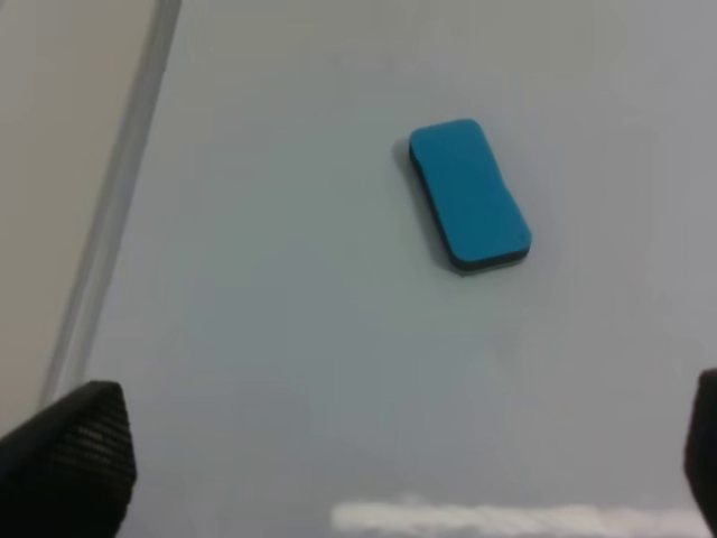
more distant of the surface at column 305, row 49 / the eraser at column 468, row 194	the surface at column 305, row 49
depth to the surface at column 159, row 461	13.6 in
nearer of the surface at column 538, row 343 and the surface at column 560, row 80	the surface at column 538, row 343
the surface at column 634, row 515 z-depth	12.9 in
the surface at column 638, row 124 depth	18.0 in
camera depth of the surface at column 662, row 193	17.0 in
